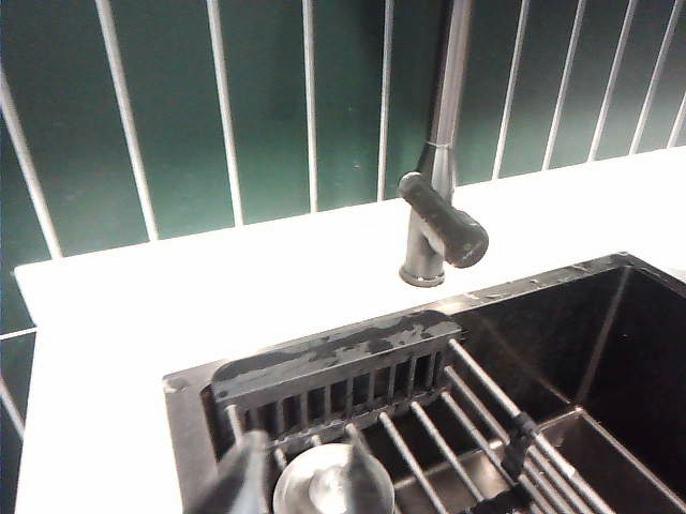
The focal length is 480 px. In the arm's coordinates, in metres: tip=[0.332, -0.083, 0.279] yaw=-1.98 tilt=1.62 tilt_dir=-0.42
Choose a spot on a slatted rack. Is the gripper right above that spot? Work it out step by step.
Slatted rack: at (426, 420)
Spot straight below the gripper: below the picture
Offset right in the picture: about 0.062 m
Offset up in the picture: about 0.251 m
Picture right, in the arm's axes = (cos(yaw), sin(yaw)) = (cos(-1.98), sin(-1.98)) = (-0.398, -0.917)
Picture up, in the arm's axes = (-sin(yaw), cos(yaw)) = (0.917, -0.398)
Move = offset right * picture right + offset up * picture up = 0.062 * (-0.398, -0.917) + 0.251 * (0.917, -0.398) = (0.205, -0.157) m
New position = tip + move = (0.332, -0.083) + (0.205, -0.157) = (0.537, -0.240) m
Length of the move = sqrt(0.205^2 + (-0.157)^2) = 0.258 m
Lined up (within 0.02 m)? 0.258 >= 0.02, so no
